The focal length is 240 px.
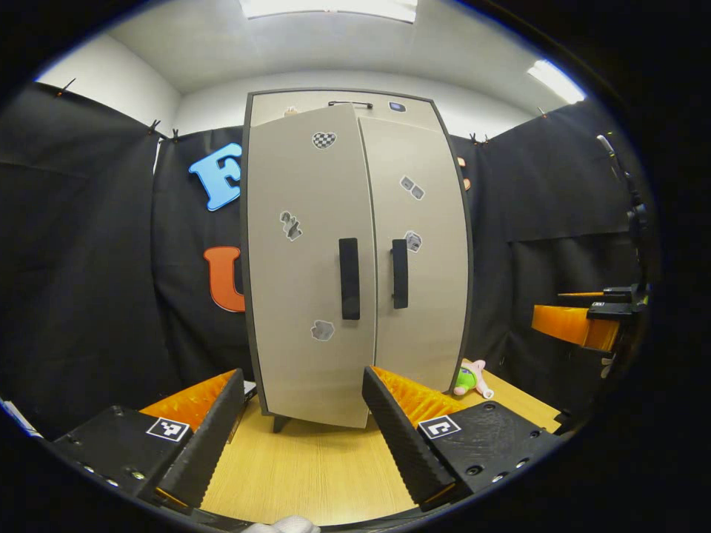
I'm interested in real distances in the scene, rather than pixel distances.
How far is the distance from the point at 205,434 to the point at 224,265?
96.8 centimetres

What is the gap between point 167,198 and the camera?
0.81 metres

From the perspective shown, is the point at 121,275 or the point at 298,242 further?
the point at 121,275

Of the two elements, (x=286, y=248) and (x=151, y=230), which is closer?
(x=286, y=248)

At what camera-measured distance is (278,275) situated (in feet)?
1.24

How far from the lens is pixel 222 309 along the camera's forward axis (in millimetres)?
880

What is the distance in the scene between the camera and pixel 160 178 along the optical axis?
2.561ft

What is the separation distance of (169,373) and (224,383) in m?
1.17

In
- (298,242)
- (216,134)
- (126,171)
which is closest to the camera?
(298,242)

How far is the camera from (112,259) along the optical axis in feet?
1.82

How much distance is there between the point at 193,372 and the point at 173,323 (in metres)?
0.32

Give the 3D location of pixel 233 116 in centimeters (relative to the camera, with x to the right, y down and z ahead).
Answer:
(-71.4, -111.7, 108.3)

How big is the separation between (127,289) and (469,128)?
2.23m

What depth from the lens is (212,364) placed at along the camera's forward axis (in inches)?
35.07

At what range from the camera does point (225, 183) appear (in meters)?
0.88

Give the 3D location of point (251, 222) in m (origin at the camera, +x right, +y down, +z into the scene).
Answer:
(-0.181, -0.090, 0.383)

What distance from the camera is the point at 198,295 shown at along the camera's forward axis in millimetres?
853
